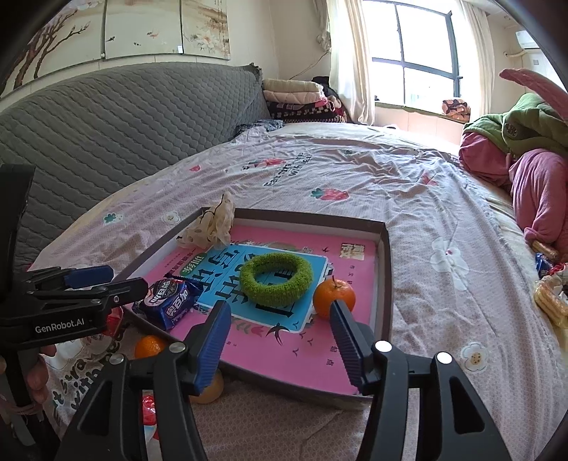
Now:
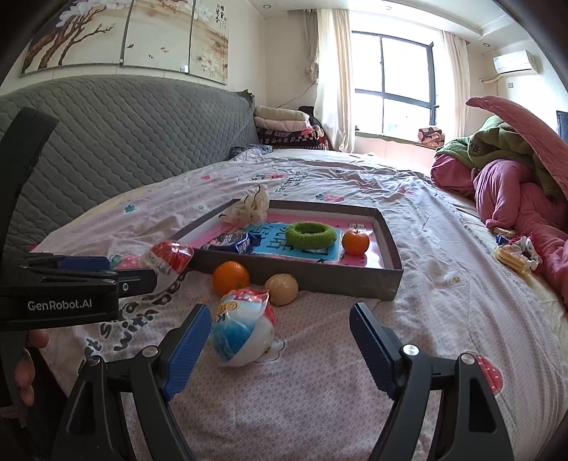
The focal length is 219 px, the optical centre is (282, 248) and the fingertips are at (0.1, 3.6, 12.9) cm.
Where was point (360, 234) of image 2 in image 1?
[340, 291]
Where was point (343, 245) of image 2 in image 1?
[314, 302]
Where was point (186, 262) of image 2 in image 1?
[116, 326]
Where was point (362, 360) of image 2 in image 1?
out of view
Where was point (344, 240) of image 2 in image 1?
[316, 297]
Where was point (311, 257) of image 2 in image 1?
[265, 321]
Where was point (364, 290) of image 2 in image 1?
[320, 400]
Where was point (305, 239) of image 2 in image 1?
[260, 293]
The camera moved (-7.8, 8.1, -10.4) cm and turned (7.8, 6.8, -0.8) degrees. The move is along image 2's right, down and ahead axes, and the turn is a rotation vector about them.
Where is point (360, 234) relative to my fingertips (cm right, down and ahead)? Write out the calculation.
Same point in image 1: (340, 291)
Lens distortion: small
With the camera's turn undone = (340, 291) rotated by (-7.8, -6.8, 0.8) degrees = (314, 322)
Parallax in y = 322 − 234 = 88 px
Pixels from centre = 322 − 248 = 74 px
Depth = (focal length × move down − pixels from centre × move ahead) / parallax = (219 × 8.1 − 74 × (-10.4)) / 88 = (1773.9 − (-769.6)) / 88 = 2543.5 / 88 = 28.9 cm
Right of the camera ≈ 10.8 cm
Down from the camera ≈ -1.8 cm
From the fingertips = (right, down, depth) − fingertips = (10.8, -1.8, 28.9) − (0.1, 3.6, 12.9) = (10.7, -5.4, 16.0) cm
Is that point where the fingertips would close? no
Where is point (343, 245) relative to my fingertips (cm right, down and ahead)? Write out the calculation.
Same point in image 1: (314, 302)
Lens distortion: small
With the camera's turn undone = (314, 302) rotated by (-7.8, -6.8, 0.8) degrees = (288, 335)
Parallax in y = 335 − 245 = 90 px
Pixels from centre = 335 − 248 = 87 px
Depth = (focal length × move down − pixels from centre × move ahead) / parallax = (219 × 8.1 − 87 × (-10.4)) / 90 = (1773.9 − (-904.8)) / 90 = 2678.7 / 90 = 29.8 cm
Right of the camera ≈ 8.6 cm
Down from the camera ≈ -0.4 cm
From the fingertips = (right, down, depth) − fingertips = (8.6, -0.4, 29.8) − (0.1, 3.6, 12.9) = (8.5, -4.0, 16.9) cm
Is that point where the fingertips would close? no
